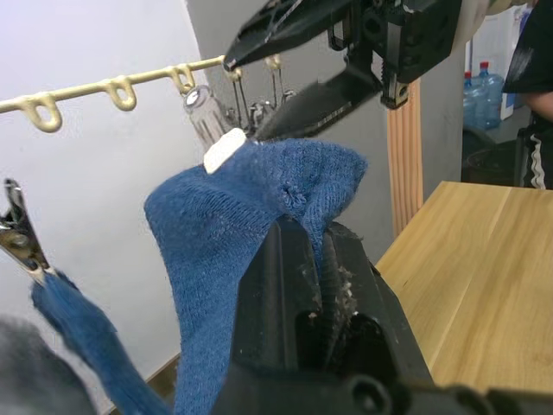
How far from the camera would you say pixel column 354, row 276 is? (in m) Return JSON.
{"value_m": 0.072}

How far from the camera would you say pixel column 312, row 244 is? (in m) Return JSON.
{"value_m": 0.082}

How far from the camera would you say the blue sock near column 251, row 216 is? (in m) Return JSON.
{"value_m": 0.116}

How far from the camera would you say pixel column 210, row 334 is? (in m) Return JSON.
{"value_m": 0.114}

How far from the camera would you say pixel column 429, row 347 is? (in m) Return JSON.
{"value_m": 0.308}

